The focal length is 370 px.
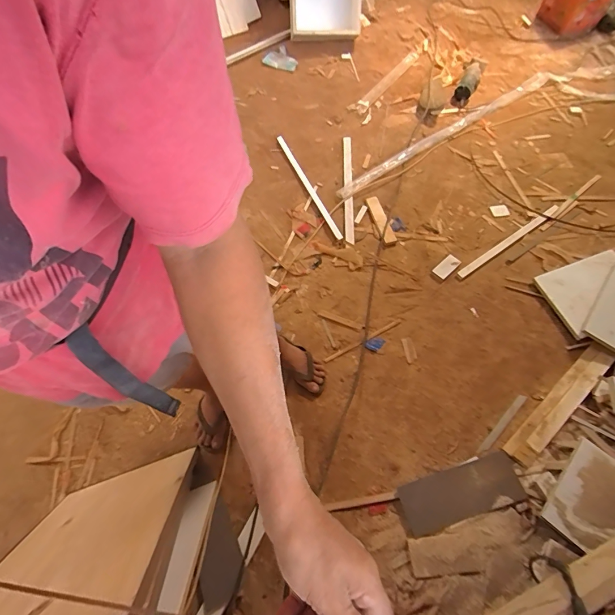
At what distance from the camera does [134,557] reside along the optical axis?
0.62 m

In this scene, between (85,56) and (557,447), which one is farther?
(557,447)

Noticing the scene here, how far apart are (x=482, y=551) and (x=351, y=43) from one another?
212.8cm

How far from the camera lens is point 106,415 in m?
1.14

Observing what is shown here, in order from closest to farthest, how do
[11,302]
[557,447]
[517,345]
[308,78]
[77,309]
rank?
[11,302] → [77,309] → [557,447] → [517,345] → [308,78]

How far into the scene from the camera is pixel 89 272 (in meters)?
0.29

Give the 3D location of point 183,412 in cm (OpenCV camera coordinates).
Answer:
(-37.8, 32.1, 111.5)

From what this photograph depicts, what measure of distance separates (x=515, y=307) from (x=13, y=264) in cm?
133.6

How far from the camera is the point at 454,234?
4.435ft

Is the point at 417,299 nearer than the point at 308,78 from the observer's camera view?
Yes

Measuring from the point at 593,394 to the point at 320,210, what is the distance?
1057 millimetres

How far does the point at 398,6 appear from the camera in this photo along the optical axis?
1937 mm

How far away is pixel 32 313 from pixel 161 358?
0.28 m

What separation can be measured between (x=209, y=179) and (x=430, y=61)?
201.6 centimetres

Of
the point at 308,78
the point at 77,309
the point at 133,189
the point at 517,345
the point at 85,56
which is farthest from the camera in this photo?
the point at 308,78

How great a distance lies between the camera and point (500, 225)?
1372 mm

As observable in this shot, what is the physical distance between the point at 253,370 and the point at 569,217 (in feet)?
5.11

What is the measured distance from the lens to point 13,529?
97.5 centimetres

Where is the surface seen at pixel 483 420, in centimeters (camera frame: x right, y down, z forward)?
(51.5, 33.1, 107.1)

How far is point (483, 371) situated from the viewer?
3.697 ft

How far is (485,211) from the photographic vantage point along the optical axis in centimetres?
140.2

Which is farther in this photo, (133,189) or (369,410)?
(369,410)

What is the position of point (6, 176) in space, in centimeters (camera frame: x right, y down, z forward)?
(-13.6, -5.9, 16.5)
